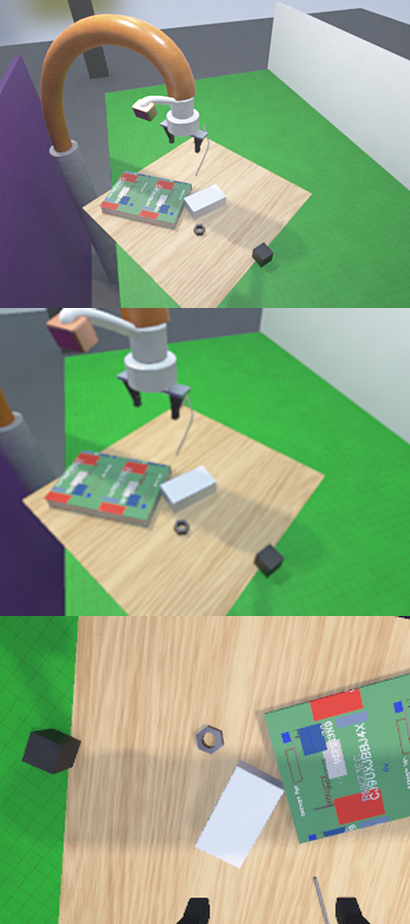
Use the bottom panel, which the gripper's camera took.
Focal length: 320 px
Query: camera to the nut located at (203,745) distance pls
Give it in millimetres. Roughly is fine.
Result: 343
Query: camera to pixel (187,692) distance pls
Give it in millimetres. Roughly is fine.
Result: 345
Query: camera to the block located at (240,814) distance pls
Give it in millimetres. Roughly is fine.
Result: 329
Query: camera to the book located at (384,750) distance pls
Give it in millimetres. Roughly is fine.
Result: 291
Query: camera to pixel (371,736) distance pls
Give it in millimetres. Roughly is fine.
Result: 291
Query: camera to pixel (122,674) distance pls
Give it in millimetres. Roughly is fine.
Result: 355
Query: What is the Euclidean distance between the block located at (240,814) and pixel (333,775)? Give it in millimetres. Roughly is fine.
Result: 103
